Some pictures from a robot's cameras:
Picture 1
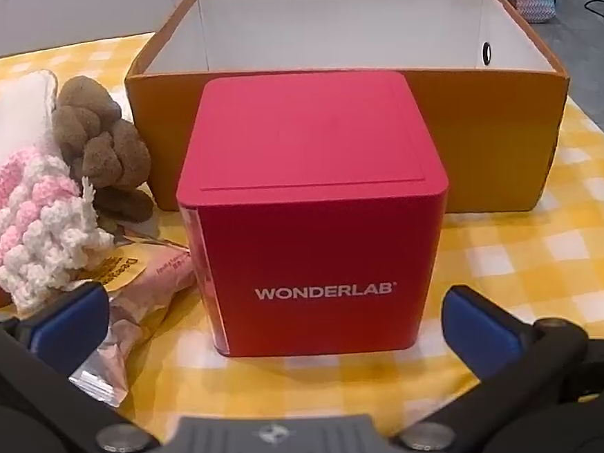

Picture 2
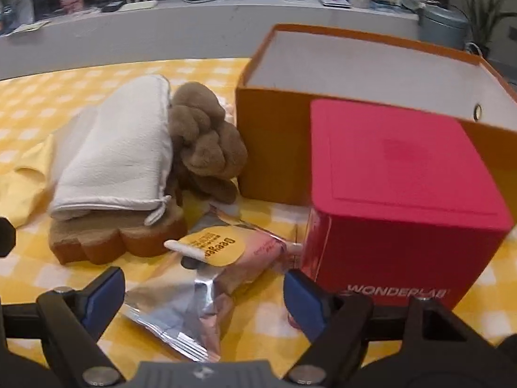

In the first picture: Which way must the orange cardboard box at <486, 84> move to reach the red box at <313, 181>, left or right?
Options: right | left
left

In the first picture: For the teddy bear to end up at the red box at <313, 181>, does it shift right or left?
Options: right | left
right

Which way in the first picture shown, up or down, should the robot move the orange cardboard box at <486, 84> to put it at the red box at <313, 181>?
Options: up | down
down

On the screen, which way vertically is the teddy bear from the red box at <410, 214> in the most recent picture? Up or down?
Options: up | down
up

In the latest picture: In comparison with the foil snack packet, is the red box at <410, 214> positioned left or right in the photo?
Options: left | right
right

